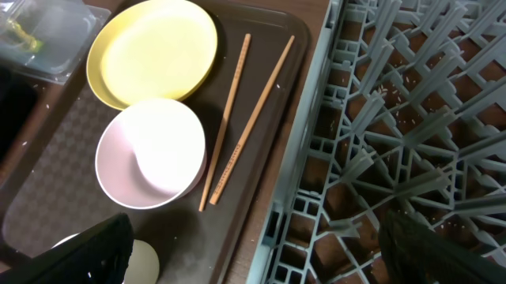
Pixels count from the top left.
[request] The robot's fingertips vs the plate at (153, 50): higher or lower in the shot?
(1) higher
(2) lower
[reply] (2)
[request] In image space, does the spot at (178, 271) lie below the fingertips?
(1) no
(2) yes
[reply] (2)
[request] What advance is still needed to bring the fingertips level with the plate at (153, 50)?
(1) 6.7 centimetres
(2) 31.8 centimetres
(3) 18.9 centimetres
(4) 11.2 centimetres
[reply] (2)
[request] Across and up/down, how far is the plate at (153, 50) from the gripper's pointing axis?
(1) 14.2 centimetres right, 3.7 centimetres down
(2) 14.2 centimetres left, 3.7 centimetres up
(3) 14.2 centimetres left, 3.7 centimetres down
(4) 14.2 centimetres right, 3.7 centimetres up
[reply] (2)
